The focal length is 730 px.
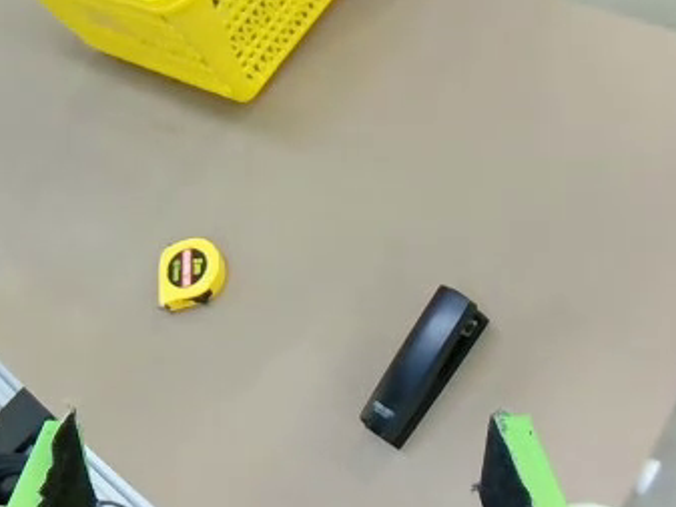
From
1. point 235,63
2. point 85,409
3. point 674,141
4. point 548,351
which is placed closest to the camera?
point 548,351

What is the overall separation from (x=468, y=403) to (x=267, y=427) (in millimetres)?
156

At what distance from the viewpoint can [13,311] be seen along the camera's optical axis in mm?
688

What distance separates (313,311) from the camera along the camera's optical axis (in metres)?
0.594

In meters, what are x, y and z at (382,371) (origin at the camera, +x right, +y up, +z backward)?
(0.034, -0.091, -0.554)

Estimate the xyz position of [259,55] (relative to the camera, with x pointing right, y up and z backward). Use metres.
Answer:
(-0.074, 0.191, -0.682)

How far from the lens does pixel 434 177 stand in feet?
2.037

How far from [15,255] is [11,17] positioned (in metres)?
0.440

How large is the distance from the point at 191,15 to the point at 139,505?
48.9 cm

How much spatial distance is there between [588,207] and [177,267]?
0.352 metres

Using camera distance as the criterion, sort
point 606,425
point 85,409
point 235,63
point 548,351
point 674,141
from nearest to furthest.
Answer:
1. point 606,425
2. point 548,351
3. point 674,141
4. point 85,409
5. point 235,63

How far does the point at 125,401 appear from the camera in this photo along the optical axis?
1.978 feet

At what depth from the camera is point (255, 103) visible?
72.0 centimetres

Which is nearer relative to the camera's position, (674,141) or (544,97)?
(674,141)

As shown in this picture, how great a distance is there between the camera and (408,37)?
70.4 centimetres

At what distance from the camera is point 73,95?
81.7 centimetres

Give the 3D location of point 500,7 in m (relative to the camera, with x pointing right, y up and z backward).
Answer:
(0.165, 0.243, -0.688)

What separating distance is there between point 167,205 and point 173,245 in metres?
0.048

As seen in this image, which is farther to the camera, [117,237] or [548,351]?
[117,237]

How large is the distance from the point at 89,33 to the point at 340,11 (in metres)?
0.287

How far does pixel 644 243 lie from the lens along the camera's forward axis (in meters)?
0.538

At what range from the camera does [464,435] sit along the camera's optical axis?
0.513 m

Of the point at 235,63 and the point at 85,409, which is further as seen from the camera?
the point at 235,63
